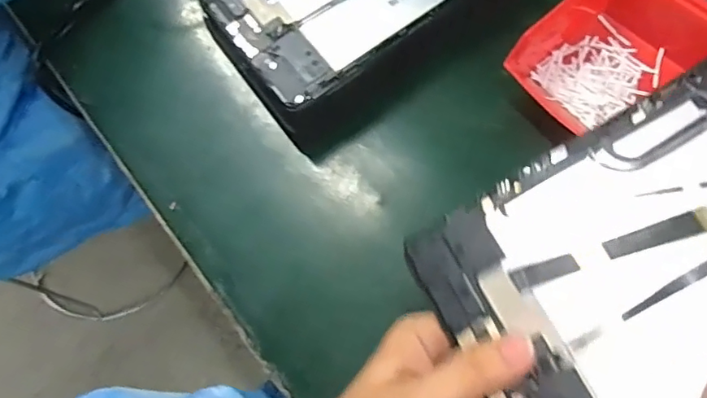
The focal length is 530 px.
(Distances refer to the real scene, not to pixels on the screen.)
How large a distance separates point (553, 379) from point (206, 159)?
31.6cm

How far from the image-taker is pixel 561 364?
260mm

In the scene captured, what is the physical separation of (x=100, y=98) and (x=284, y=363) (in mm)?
291

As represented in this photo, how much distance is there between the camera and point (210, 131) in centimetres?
46.5

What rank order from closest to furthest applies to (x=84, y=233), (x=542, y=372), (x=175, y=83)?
(x=542, y=372), (x=175, y=83), (x=84, y=233)

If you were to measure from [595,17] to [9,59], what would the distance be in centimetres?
63.4

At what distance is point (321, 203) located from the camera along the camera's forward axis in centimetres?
41.7

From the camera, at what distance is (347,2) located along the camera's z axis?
0.41m

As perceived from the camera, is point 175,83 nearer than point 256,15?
No

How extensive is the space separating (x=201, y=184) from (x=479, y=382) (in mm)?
281

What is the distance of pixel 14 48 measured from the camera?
2.090ft

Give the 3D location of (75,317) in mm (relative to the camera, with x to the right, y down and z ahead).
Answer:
(-588, 247, 1253)

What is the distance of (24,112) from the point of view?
64.4cm

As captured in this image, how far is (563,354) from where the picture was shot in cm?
26.1

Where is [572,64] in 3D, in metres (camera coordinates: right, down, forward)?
(0.184, -0.112, 0.418)

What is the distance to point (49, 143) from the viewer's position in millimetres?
662

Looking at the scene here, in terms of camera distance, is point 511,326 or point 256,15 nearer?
point 511,326

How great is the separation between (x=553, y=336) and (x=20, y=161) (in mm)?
627

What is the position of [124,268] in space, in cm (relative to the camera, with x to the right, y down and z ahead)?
(-51.8, 15.2, 131.5)

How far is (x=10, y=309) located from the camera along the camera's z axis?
4.224 feet

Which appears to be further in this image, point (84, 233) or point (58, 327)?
point (58, 327)

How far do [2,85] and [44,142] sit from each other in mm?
74

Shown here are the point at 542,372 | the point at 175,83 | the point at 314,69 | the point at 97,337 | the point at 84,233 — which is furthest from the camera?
the point at 97,337
